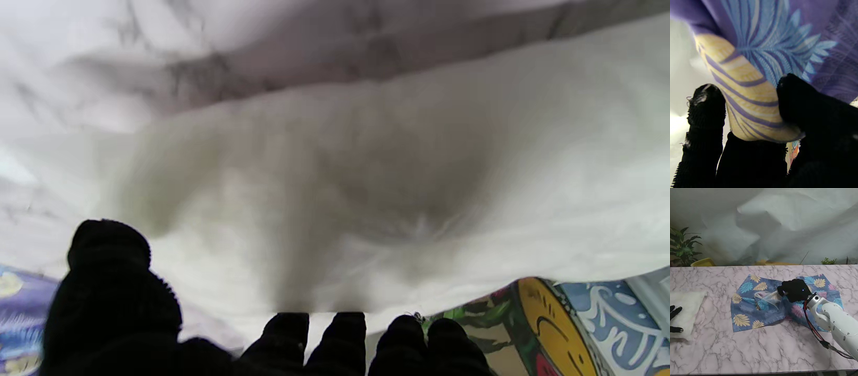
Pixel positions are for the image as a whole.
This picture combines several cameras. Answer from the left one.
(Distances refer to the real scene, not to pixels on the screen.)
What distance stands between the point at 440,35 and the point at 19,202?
27.9cm

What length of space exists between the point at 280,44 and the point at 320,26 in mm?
20

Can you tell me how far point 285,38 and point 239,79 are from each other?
0.032m

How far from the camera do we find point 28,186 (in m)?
0.176

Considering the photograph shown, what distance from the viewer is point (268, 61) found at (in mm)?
143

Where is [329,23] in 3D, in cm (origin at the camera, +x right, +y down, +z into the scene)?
(0.1, -8.3, 13.5)

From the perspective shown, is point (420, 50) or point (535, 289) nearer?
point (420, 50)

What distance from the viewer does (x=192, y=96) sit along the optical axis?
151mm

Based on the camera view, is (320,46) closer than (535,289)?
Yes

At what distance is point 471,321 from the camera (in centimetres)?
70.5

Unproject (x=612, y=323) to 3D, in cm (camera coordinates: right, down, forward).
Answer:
(63.9, 27.9, 63.1)

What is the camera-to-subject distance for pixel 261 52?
14.0cm

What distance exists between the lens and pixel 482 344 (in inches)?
26.79

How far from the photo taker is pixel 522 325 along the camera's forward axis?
673 millimetres

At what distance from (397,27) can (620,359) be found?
86.7cm

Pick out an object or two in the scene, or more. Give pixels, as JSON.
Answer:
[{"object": "pillow", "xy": [366, 183]}]

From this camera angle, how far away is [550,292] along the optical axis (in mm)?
686
